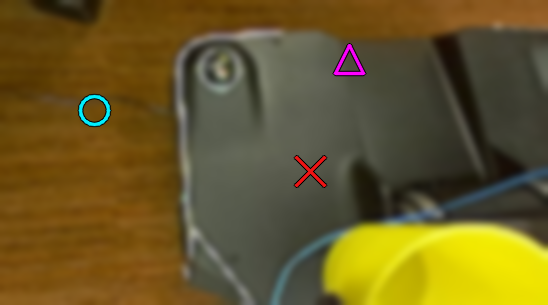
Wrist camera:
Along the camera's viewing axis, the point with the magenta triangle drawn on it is 54.3 cm out.
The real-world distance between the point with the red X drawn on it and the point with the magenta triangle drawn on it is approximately 21.1 cm.
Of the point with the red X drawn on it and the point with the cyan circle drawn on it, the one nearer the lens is the point with the red X drawn on it.
